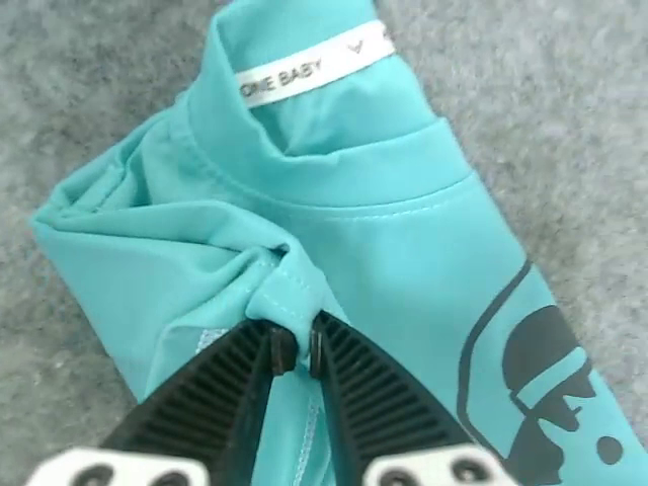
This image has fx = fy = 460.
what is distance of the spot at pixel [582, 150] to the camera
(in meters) Somewhere near 0.168 meters.
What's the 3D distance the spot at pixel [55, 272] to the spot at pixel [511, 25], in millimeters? Roughly 175 millimeters in a straight line.
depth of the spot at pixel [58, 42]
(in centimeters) About 14.1 centimeters.
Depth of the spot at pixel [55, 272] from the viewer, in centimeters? Roughly 15.0 centimeters from the viewpoint.
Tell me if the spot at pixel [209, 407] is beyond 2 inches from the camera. Yes.
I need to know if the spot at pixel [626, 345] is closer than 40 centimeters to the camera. Yes.
